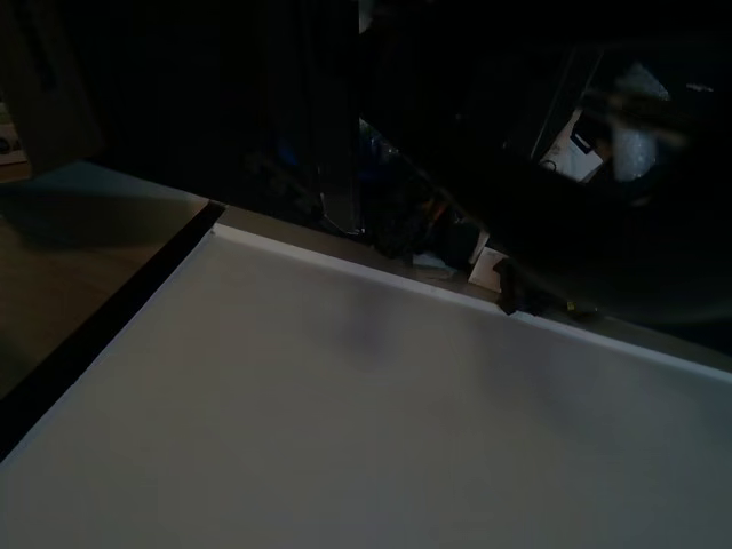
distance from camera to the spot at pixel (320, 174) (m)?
0.081 m
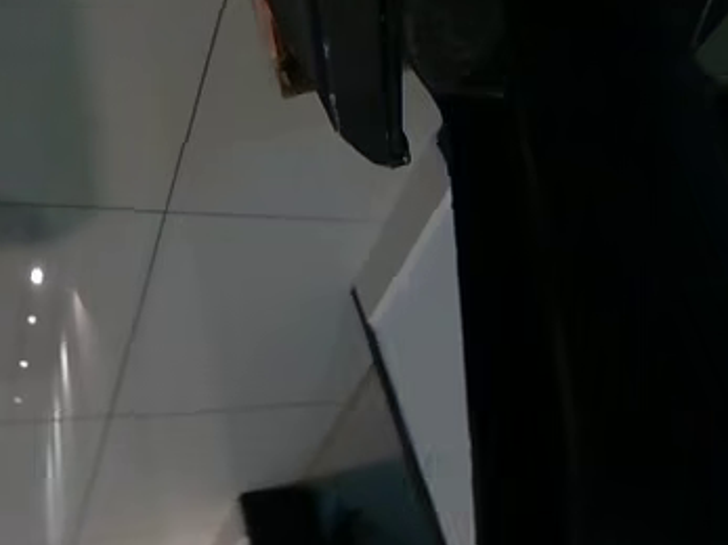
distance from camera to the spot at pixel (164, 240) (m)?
1.037 m
